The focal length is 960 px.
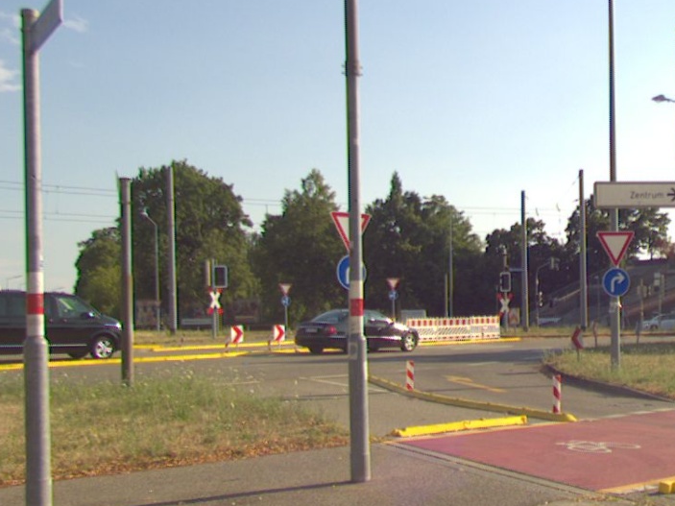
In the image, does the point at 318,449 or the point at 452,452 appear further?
the point at 318,449

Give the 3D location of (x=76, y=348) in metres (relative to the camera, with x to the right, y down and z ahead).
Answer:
(-7.18, 2.66, 29.11)

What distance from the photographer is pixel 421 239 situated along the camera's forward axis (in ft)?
250

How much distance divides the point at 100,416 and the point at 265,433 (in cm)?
285

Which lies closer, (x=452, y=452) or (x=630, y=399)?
(x=452, y=452)

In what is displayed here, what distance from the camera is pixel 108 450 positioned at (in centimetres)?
1003

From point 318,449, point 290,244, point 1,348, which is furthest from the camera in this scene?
point 290,244

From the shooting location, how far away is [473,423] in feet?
38.5

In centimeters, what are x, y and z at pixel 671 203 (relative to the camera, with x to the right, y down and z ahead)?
(707, -107, 1954)

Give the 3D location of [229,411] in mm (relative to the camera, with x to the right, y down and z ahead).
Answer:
(-1201, 1809, 11581)

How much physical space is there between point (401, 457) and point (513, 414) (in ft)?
14.5

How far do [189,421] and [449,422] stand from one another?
10.6 feet

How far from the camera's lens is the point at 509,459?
9047mm

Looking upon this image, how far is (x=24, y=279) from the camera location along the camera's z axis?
23.6 ft

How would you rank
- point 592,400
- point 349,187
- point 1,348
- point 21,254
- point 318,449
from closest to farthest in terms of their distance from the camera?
point 21,254 → point 349,187 → point 318,449 → point 592,400 → point 1,348

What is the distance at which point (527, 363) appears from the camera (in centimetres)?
2736

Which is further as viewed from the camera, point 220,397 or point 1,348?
point 1,348

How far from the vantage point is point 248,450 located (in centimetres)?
1008

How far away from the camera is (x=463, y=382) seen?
66.9 ft

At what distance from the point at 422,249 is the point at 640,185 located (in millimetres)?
58806

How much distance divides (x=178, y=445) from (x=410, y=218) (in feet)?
217

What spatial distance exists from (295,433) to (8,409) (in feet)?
18.4

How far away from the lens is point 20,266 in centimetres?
740
